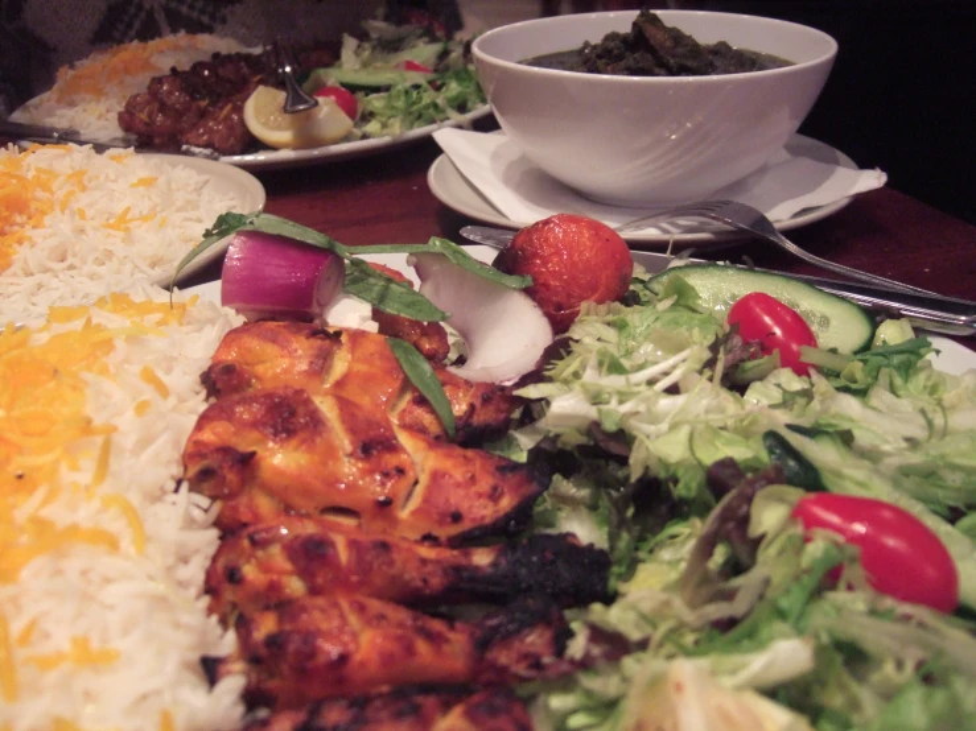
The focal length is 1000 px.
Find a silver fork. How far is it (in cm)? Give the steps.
Pixel: (765, 232)
Edges: (617, 227), (939, 296)
Span in pixels = √((939 - 617)² + (296 - 227)²) = 329 px
Actual span ≈ 11.5 cm
Depth = focal length × actual span / span in pixels = 1000 × 11.5 / 329 = 35.0 cm
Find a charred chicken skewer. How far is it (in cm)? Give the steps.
Pixel: (396, 568)
Edges: (210, 564), (606, 572)
Span in pixels = √((606 - 210)² + (572 - 564)²) = 396 px
Actual span ≈ 8.8 cm
Depth = focal length × actual span / span in pixels = 1000 × 8.8 / 396 = 22.2 cm
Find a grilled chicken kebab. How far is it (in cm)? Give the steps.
Pixel: (374, 536)
Edges: (231, 334), (505, 726)
Span in pixels = √((505 - 231)² + (726 - 334)²) = 478 px
Actual span ≈ 10.7 cm
Depth = focal length × actual span / span in pixels = 1000 × 10.7 / 478 = 22.4 cm
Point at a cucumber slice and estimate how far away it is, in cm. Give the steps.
Pixel: (793, 293)
Edges: (666, 269), (872, 330)
Span in pixels = √((872 - 666)² + (330 - 269)²) = 215 px
Actual span ≈ 6.4 cm
Depth = focal length × actual span / span in pixels = 1000 × 6.4 / 215 = 29.8 cm
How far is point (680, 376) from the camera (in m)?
0.264
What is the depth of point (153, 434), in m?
0.241
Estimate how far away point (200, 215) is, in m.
0.398
